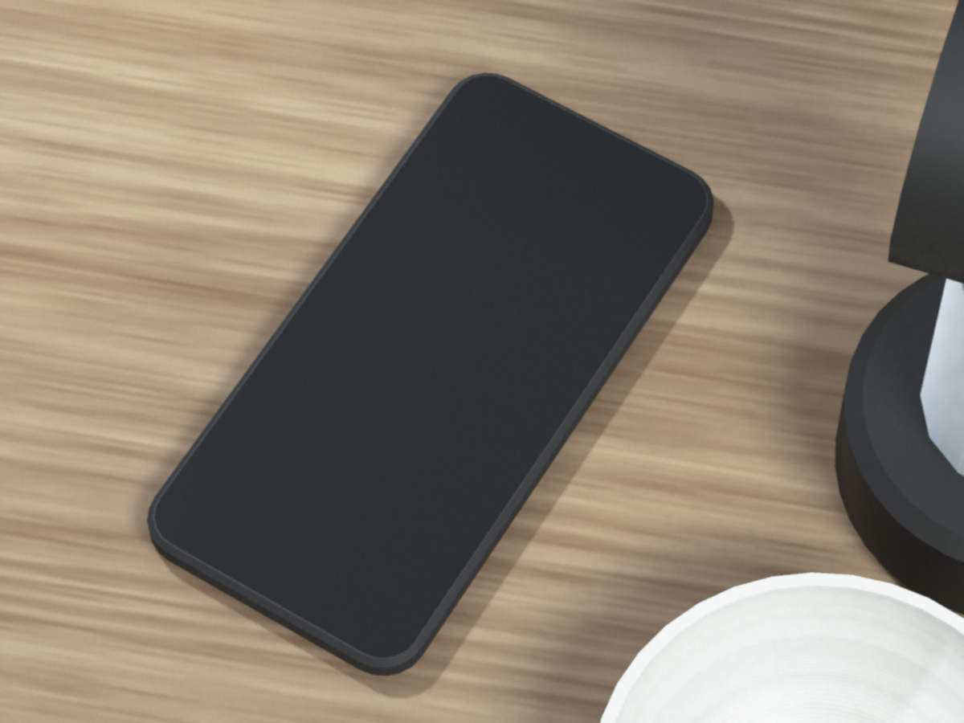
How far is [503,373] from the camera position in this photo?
80.8 cm

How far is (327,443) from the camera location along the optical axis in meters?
0.800

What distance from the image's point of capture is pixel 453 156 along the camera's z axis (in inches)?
32.97

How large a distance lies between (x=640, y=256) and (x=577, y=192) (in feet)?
0.080

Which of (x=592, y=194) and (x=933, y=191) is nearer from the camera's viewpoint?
(x=933, y=191)

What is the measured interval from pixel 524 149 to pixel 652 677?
0.510 ft

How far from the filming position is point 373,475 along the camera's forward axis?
795 mm

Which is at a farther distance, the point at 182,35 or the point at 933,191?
the point at 182,35

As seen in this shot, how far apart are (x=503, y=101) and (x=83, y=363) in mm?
126

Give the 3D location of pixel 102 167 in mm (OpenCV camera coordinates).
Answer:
(-97, -49, 847)

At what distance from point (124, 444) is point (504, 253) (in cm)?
10.5

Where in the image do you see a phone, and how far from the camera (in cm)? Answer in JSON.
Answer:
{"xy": [430, 373], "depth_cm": 80.8}

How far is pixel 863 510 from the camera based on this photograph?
779 millimetres

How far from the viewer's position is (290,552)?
0.786 m

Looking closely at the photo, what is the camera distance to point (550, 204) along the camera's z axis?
2.724 ft

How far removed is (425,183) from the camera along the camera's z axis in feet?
2.735

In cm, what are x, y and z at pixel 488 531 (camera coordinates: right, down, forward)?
(0.2, 4.0, 78.8)
